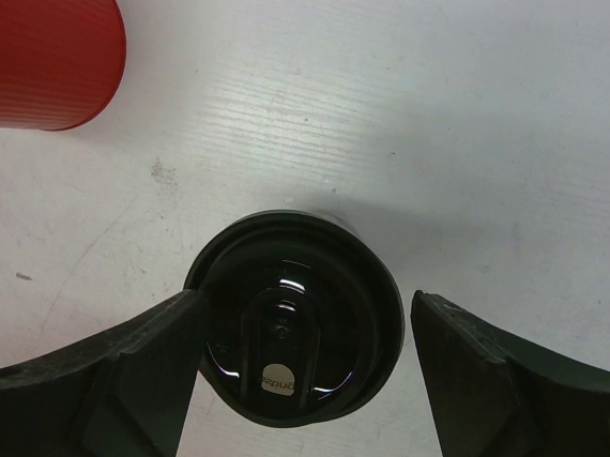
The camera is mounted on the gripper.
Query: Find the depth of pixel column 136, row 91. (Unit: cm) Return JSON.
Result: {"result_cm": 25.7}
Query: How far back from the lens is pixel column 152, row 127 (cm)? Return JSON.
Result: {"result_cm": 26.0}
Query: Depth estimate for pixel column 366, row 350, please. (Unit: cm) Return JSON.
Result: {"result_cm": 15.1}
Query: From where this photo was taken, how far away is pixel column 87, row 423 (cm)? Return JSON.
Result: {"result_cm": 7.1}
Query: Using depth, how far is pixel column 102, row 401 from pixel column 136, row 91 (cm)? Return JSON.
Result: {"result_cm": 22.5}
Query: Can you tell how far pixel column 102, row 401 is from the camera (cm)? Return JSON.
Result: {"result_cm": 7.6}
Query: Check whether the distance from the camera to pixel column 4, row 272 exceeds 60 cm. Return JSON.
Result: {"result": false}
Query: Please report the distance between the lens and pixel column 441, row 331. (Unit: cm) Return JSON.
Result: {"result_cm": 11.2}
